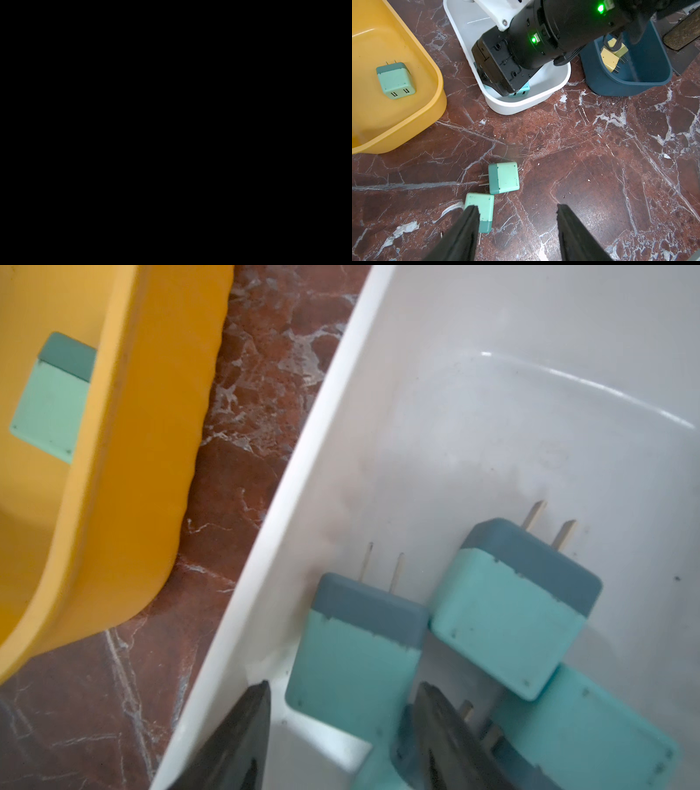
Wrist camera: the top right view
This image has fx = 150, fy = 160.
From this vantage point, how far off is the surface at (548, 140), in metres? Depth: 0.282m.
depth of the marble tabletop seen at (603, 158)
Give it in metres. It's 0.296m away.
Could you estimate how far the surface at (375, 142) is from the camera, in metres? Somewhere near 0.162m.
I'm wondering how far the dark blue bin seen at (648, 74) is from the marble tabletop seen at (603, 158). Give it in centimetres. The distance is about 21.8cm.
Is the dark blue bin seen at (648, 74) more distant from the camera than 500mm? no
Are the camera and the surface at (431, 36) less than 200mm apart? no
